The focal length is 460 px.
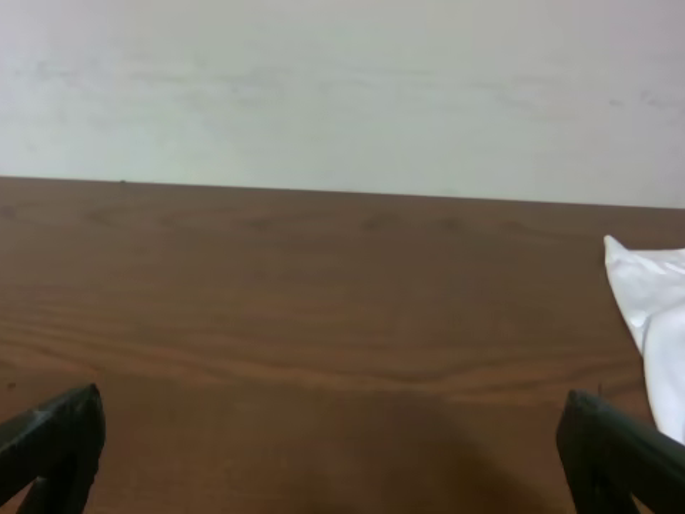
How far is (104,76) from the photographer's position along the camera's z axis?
54.5 cm

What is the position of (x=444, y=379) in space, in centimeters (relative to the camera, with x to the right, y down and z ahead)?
(7.3, 8.8, 33.4)

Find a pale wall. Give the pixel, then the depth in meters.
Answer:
(336, 86), 0.531 meters

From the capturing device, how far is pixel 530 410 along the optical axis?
0.311m

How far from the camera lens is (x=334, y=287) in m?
0.426

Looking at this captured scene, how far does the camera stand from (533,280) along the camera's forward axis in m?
0.446

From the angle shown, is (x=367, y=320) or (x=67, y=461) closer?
(x=67, y=461)

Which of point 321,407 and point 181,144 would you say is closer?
point 321,407

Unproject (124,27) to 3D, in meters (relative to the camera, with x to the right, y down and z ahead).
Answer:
(-0.247, -0.260, 0.514)

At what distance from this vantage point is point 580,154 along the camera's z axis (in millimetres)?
554

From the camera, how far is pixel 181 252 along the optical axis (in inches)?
18.52

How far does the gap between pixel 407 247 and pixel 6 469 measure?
44.4 centimetres

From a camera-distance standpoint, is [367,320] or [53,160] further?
[53,160]

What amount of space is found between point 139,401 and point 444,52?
45.0 centimetres

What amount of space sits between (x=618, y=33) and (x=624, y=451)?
1.775ft

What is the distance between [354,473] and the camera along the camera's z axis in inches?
10.51

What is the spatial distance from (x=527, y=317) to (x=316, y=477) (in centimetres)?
23.0

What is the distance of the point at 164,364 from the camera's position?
33.5 centimetres
